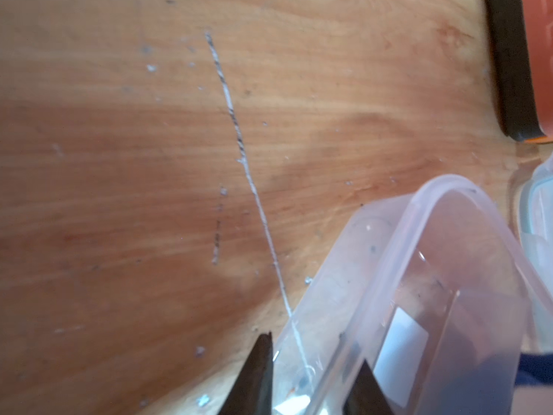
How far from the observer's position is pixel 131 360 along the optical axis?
0.317 ft

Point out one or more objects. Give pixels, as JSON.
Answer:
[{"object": "divided lunch box", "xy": [445, 260]}]

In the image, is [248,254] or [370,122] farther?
[370,122]

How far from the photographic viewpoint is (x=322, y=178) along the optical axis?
13.5cm

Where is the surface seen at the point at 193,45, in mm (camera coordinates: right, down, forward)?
(-35, -66, 113)

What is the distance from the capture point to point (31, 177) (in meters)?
0.090

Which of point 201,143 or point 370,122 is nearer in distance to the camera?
point 201,143

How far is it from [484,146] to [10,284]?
304mm

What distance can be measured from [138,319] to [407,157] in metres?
0.171

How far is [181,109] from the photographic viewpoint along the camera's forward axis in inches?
4.31

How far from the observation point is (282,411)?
116 millimetres

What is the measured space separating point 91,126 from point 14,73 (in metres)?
0.024

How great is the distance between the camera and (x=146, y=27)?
0.350 ft

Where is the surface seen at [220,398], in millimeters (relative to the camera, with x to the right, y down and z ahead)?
(-22, 74, 107)

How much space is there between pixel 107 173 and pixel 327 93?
0.112m

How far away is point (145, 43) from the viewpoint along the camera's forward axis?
0.348 ft

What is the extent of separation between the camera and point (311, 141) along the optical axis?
133mm

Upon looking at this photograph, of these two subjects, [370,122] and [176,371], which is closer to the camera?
[176,371]
